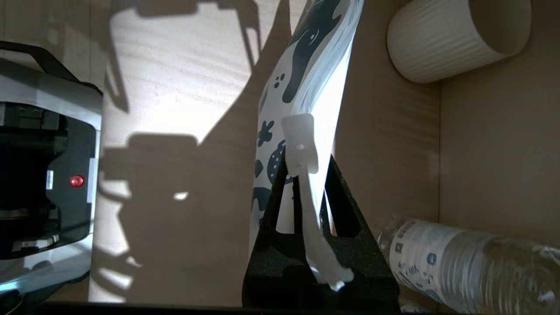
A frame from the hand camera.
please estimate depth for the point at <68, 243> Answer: 68.3 cm.
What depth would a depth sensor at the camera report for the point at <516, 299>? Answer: 16.0 cm.
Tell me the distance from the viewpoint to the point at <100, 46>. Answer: 92.8 cm.
